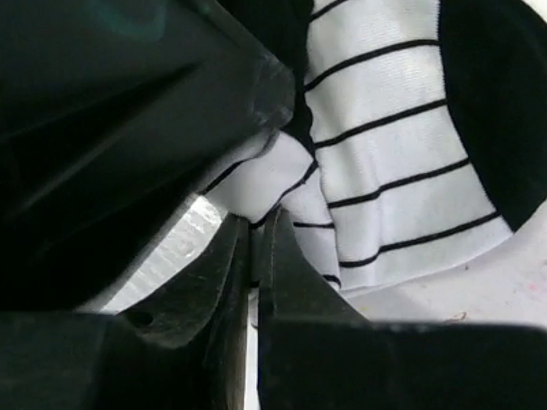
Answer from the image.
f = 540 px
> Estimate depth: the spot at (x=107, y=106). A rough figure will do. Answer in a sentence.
I'd estimate 8cm.
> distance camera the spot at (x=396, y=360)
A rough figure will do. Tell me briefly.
Looks like 3cm.
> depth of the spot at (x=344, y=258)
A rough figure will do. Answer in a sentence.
I'd say 16cm.
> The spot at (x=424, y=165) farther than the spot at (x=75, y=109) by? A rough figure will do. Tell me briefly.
Looks like 7cm.
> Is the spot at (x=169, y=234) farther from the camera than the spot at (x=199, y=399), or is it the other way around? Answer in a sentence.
The spot at (x=169, y=234), it's more distant.
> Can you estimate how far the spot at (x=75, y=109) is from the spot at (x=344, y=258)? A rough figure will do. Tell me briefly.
approx 10cm
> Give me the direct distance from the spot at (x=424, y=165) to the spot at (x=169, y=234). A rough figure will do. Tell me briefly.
Roughly 8cm.
